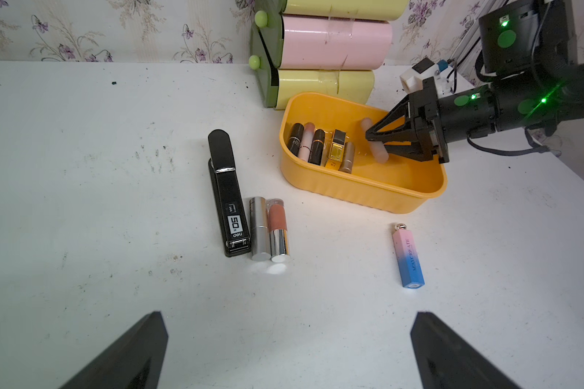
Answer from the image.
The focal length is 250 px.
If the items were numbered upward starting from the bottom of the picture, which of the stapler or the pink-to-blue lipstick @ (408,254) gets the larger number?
the stapler
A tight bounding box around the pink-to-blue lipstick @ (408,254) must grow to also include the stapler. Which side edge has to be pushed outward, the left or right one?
left
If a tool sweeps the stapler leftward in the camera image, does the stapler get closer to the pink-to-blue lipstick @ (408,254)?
no
